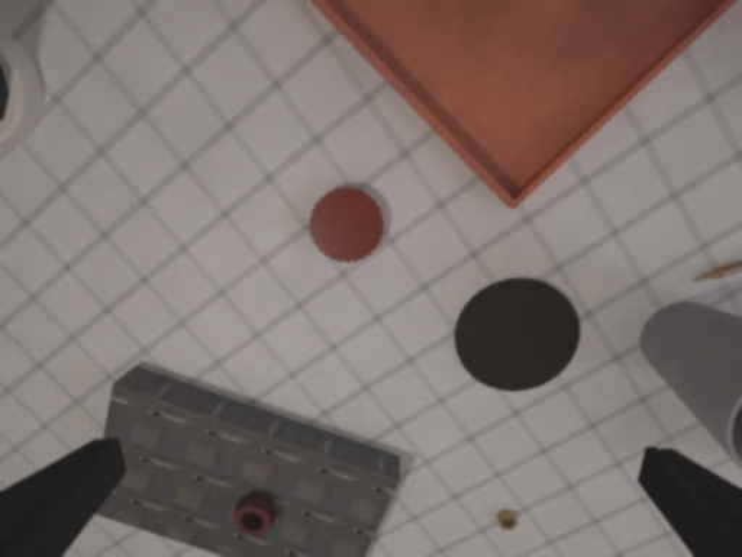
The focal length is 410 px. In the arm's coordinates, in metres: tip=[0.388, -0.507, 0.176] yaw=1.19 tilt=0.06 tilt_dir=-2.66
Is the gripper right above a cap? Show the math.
Cap: pixel (347, 225)
Where the gripper would land: (394, 229)
Gap right in the image ≈ -0.036 m
Gap up in the image ≈ 0.005 m
Image right, in the arm's axes = (cos(yaw), sin(yaw)) = (cos(1.19), sin(1.19)) = (0.372, 0.928)
Image up, in the arm's axes = (-sin(yaw), cos(yaw)) = (-0.928, 0.372)
Move = gap right * image right + gap up * image up = -0.036 * (0.372, 0.928) + 0.005 * (-0.928, 0.372) = (-0.018, -0.032) m
Target = tip + move = (0.388, -0.507) + (-0.018, -0.032) = (0.370, -0.539) m
Length of the move = sqrt((-0.018)^2 + (-0.032)^2) = 0.037 m
Lined up (within 0.02 m)? 0.037 >= 0.02, so no
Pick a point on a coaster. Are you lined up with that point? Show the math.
Coaster: pixel (516, 334)
Where the gripper would land: (394, 229)
Gap right in the image ≈ 0.102 m
Gap up in the image ≈ -0.086 m
Image right, in the arm's axes = (cos(yaw), sin(yaw)) = (cos(1.19), sin(1.19)) = (0.372, 0.928)
Image up, in the arm's axes = (-sin(yaw), cos(yaw)) = (-0.928, 0.372)
Move = gap right * image right + gap up * image up = 0.102 * (0.372, 0.928) + (-0.086) * (-0.928, 0.372) = (0.118, 0.063) m
Target = tip + move = (0.388, -0.507) + (0.118, 0.063) = (0.506, -0.444) m
Length of the move = sqrt(0.118^2 + 0.063^2) = 0.134 m
Lined up (within 0.02 m)? 0.134 >= 0.02, so no
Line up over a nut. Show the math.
Nut: pixel (252, 521)
Where the gripper would land: (394, 229)
Gap right in the image ≈ -0.121 m
Gap up in the image ≈ -0.260 m
Image right, in the arm's axes = (cos(yaw), sin(yaw)) = (cos(1.19), sin(1.19)) = (0.372, 0.928)
Image up, in the arm's axes = (-sin(yaw), cos(yaw)) = (-0.928, 0.372)
Move = gap right * image right + gap up * image up = -0.121 * (0.372, 0.928) + (-0.260) * (-0.928, 0.372) = (0.196, -0.209) m
Target = tip + move = (0.388, -0.507) + (0.196, -0.209) = (0.584, -0.716) m
Length of the move = sqrt(0.196^2 + (-0.209)^2) = 0.287 m
Lined up before moving (within 0.02 m)? 0.287 >= 0.02, so no
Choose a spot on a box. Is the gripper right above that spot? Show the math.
Box: pixel (235, 457)
Where the gripper would land: (394, 229)
Gap right in the image ≈ -0.135 m
Gap up in the image ≈ -0.198 m
Image right, in the arm's axes = (cos(yaw), sin(yaw)) = (cos(1.19), sin(1.19)) = (0.372, 0.928)
Image up, in the arm's axes = (-sin(yaw), cos(yaw)) = (-0.928, 0.372)
Move = gap right * image right + gap up * image up = -0.135 * (0.372, 0.928) + (-0.198) * (-0.928, 0.372) = (0.134, -0.199) m
Target = tip + move = (0.388, -0.507) + (0.134, -0.199) = (0.522, -0.706) m
Length of the move = sqrt(0.134^2 + (-0.199)^2) = 0.240 m
Lined up (within 0.02 m)? 0.240 >= 0.02, so no
